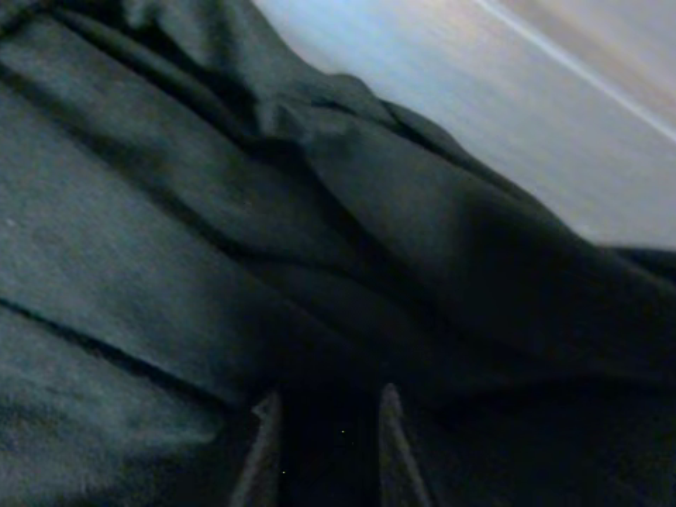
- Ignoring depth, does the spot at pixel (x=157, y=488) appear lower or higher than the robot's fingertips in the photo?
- Lower
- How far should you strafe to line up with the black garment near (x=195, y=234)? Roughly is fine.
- Left: 4 centimetres
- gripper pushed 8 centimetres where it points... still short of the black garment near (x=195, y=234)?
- Nope
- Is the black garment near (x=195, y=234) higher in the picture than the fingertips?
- Yep
